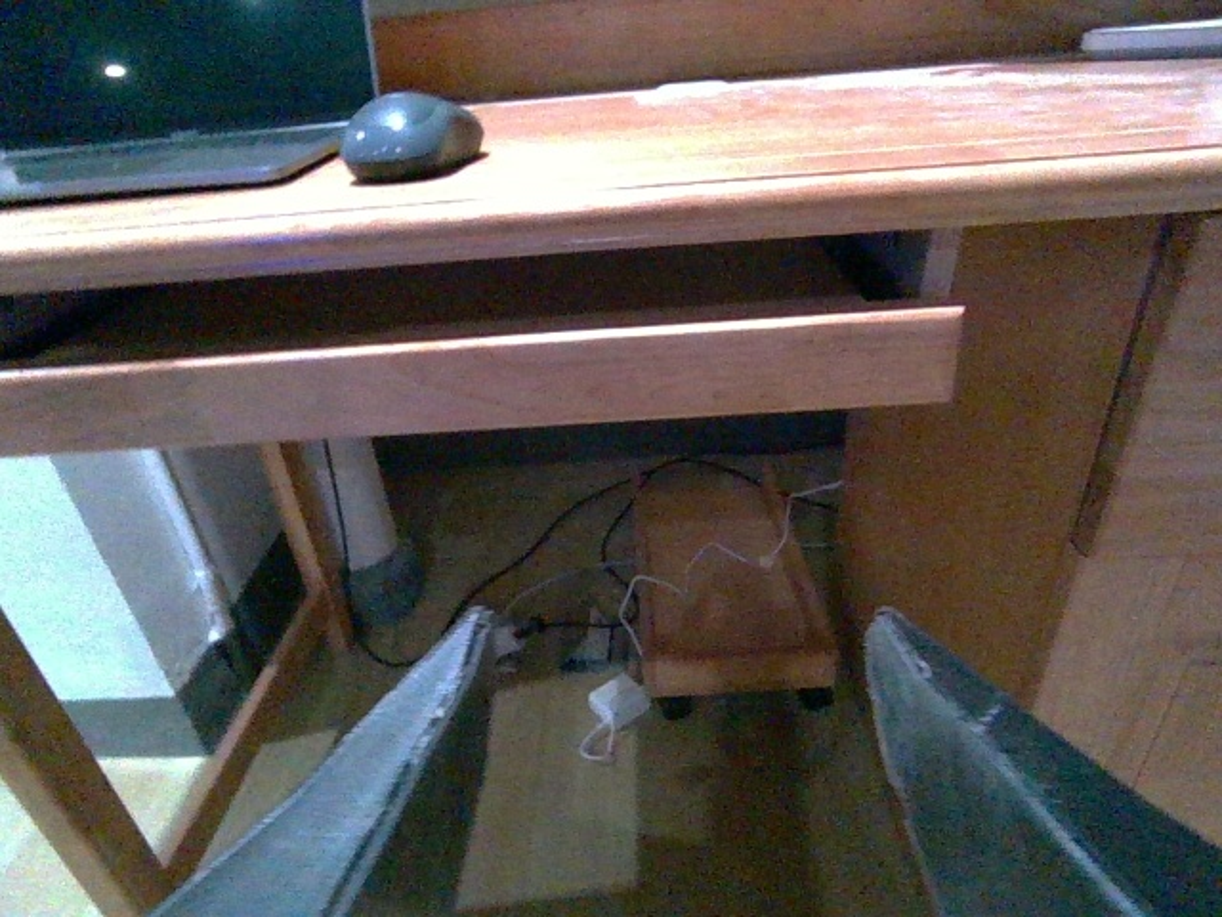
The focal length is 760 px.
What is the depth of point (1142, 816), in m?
0.065
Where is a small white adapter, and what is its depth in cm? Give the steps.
Location: (617, 702)
Edges: (596, 717), (642, 686)
Size in pixels = sqrt((642 - 596)**2 + (717 - 686)**2) = 55 px
Real size ~ 7.4 cm
Distance from the camera = focal length * real size / size in pixels = 760 * 7.4 / 55 = 102.3 cm
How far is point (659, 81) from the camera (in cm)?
82.8
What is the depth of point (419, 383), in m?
0.357
